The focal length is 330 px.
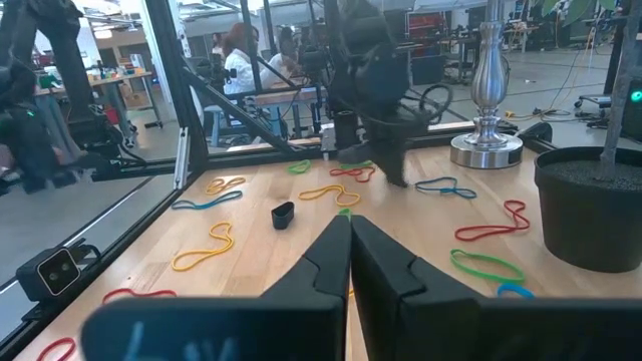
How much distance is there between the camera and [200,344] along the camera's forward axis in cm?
3.7

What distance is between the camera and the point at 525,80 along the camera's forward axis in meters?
4.661

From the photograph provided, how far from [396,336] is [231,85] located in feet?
7.495

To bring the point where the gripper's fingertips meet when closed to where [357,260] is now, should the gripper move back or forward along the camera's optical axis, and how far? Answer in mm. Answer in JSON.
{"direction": "back", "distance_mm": 18}

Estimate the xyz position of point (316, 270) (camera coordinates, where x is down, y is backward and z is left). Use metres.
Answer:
(0.019, -0.068, 0.001)

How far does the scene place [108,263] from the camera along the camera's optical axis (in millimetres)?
454

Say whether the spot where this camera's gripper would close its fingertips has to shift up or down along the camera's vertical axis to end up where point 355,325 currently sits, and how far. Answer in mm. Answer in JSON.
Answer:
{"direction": "down", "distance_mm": 116}

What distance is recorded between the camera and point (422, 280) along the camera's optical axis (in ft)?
0.209

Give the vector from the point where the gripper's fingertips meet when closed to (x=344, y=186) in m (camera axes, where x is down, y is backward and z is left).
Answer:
(-0.006, -0.490, -0.033)

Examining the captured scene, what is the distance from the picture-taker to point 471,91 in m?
0.602

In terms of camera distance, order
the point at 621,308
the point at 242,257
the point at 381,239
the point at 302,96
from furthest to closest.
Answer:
the point at 302,96, the point at 242,257, the point at 381,239, the point at 621,308

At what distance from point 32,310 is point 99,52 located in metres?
4.888

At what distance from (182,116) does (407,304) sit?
76.6 cm

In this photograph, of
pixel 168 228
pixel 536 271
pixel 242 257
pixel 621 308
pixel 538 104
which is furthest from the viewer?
pixel 538 104

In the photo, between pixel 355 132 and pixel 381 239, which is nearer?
pixel 381 239

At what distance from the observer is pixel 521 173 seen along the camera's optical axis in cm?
55.2

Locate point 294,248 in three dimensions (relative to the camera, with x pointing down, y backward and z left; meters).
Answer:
(0.090, -0.430, 0.035)

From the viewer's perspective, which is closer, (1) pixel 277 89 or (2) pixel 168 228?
(2) pixel 168 228

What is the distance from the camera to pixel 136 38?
428.9cm

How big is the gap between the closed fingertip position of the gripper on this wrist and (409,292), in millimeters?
50

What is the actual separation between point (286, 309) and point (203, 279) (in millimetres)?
396

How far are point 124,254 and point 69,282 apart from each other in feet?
0.274

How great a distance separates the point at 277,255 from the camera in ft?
1.379

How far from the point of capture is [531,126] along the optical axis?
0.672 meters

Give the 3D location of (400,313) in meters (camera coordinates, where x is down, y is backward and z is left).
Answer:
(0.025, -0.061, -0.015)

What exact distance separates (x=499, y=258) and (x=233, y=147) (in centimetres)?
69.5

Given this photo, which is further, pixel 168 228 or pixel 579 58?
pixel 579 58
